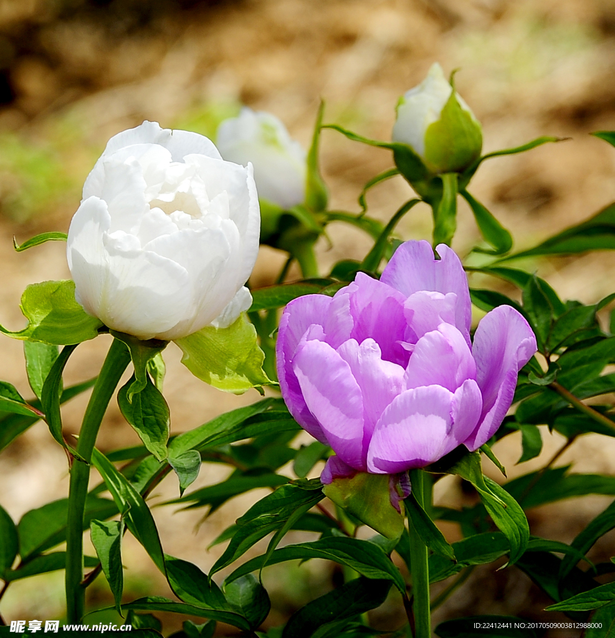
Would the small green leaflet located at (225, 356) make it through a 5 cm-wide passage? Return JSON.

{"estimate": true}

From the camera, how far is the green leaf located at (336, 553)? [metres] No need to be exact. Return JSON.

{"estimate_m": 0.44}

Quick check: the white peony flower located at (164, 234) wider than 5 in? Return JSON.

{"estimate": false}

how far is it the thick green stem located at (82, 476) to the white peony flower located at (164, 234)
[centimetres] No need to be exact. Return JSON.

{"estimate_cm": 10}

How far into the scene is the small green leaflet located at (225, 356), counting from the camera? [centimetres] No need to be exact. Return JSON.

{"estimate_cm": 43}

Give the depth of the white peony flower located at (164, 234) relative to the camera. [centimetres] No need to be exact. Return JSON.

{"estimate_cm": 40}

